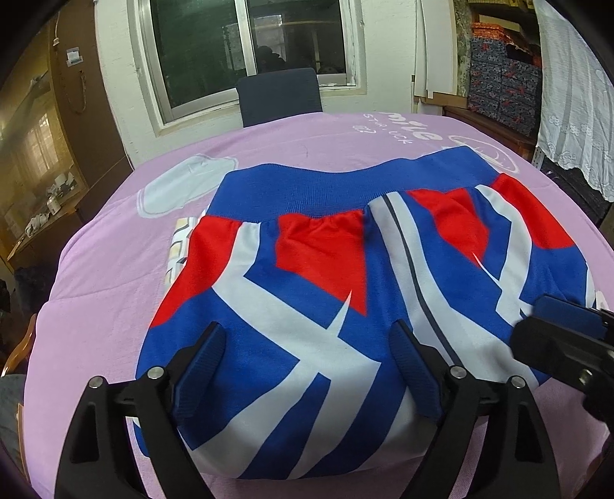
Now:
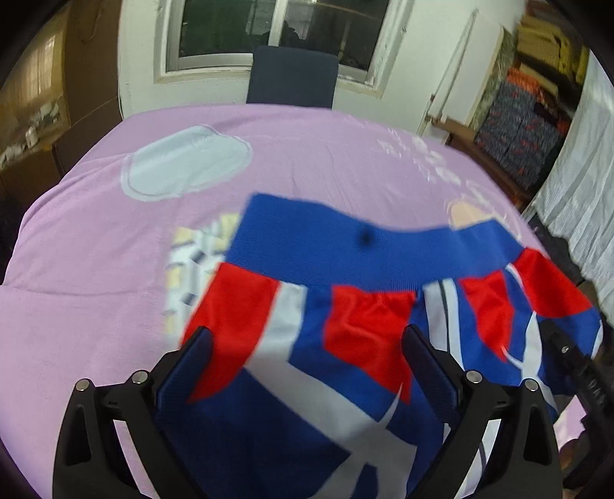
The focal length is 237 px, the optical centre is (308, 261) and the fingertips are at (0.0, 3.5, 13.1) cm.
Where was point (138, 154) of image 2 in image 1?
[148, 187]
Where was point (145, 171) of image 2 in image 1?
[155, 199]
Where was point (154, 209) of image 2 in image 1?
[163, 220]
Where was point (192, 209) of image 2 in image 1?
[191, 212]
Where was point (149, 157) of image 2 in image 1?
[157, 188]
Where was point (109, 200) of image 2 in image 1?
[129, 224]
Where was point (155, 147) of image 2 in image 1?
[161, 180]
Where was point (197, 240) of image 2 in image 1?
[190, 223]
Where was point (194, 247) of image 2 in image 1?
[188, 229]
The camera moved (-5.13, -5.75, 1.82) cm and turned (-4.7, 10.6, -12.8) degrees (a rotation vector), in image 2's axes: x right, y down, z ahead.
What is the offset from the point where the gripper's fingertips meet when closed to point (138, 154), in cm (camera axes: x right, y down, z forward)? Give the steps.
In image 1: (148, 187)
Lens distortion: too large to triangulate
Depth ≈ 20.5 cm
Right of the camera ≈ -20.1 cm
Down from the camera ≈ -12.6 cm
Offset = (right, down, depth) − fingertips = (-20.1, -12.6, 20.5) − (0.0, 3.5, 13.1) = (-20.1, -16.1, 7.4) cm
If I closed now, would that point be between the fingertips? no
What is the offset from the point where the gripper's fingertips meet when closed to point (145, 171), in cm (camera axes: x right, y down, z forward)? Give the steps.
In image 1: (155, 199)
Lens distortion: too large to triangulate
Depth ≈ 20.0 cm
Right of the camera ≈ -17.8 cm
Down from the camera ≈ -9.8 cm
Offset = (right, down, depth) − fingertips = (-17.8, -9.8, 20.0) − (0.0, 3.5, 13.1) = (-17.8, -13.3, 6.9) cm
If I closed now, would that point be between the fingertips? no
